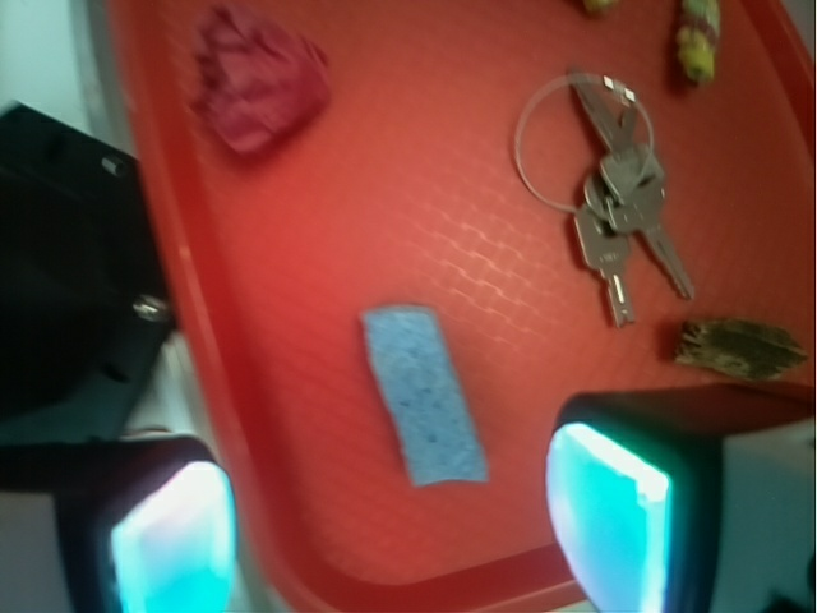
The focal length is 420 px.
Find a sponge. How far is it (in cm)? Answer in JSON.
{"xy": [424, 395], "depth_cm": 15.0}
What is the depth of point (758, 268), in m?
0.168
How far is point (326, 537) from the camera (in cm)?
17.4
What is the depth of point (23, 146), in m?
0.164
